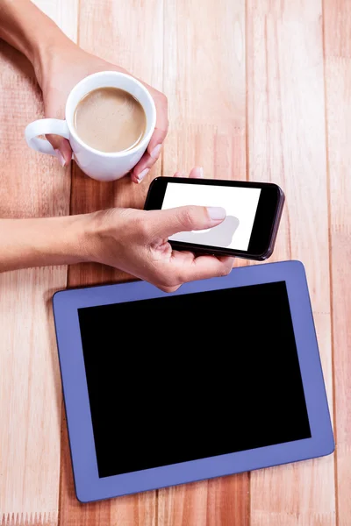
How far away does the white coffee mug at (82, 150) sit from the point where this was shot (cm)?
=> 57.0 cm
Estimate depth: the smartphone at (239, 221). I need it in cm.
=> 60.3 cm
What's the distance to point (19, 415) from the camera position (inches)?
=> 26.1 in
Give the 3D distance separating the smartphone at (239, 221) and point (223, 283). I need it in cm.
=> 9.5 cm
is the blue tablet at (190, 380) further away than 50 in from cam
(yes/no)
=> no
